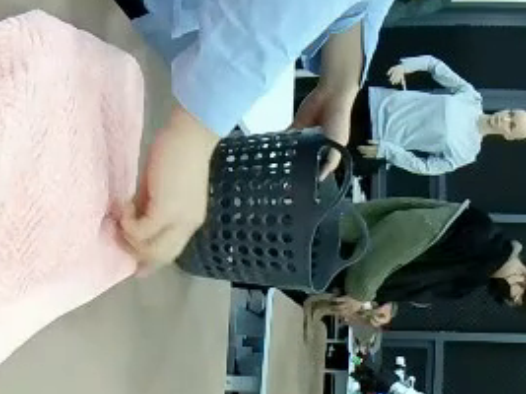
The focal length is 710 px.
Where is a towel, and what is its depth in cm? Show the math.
Location: (44, 107)
Opposite edges: (30, 335), (46, 14)
Size in pixels = √((46 − 30)² + (335 − 14)²) = 321 px
Actual size ≈ 27.0 cm
Distance from the camera = focal length × actual size ÷ size in pixels = 710 × 27.0 ÷ 321 = 59.7 cm
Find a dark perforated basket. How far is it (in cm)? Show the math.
Location: (270, 229)
Opposite edges: (268, 287), (287, 132)
Size in pixels = √((287 − 268)² + (287 − 132)²) = 156 px
Actual size ≈ 20.7 cm
Distance from the camera = focal length × actual size ÷ size in pixels = 710 × 20.7 ÷ 156 = 94.2 cm
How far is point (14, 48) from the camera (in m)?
0.516
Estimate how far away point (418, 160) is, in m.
3.248
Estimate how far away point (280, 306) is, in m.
2.282
